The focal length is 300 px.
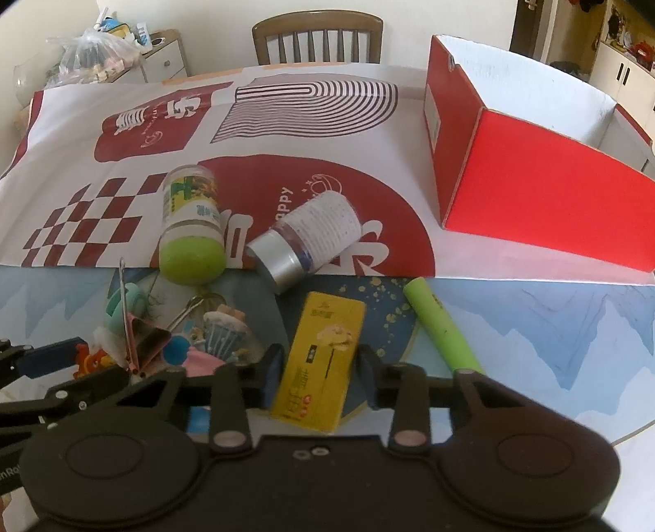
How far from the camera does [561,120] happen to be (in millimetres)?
283

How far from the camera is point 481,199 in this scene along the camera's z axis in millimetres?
193

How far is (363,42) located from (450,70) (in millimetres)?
962

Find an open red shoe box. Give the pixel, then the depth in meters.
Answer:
(533, 192), 0.173 meters

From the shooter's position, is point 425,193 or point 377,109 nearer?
point 425,193

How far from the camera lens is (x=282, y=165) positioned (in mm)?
275

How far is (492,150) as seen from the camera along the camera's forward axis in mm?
158

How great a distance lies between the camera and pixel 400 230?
0.229 m

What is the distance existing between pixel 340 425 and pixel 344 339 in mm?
56

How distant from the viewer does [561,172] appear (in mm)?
150

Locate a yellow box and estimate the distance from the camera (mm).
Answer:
[324, 352], 133 mm

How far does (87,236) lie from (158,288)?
0.435ft

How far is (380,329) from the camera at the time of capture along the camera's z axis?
18.5 cm

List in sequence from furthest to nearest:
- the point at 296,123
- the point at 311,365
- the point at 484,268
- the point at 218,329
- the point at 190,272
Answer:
the point at 296,123
the point at 484,268
the point at 190,272
the point at 218,329
the point at 311,365

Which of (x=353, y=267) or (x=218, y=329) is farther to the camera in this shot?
(x=353, y=267)

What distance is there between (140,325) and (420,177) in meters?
0.251

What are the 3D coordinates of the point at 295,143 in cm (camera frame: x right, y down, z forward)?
(-3.2, -12.6, 29.6)

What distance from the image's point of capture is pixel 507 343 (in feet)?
0.570

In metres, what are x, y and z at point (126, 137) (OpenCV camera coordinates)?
(-0.298, -0.197, 0.357)

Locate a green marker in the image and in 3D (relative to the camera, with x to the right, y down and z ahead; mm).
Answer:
(439,324), at (66, 34, 169)
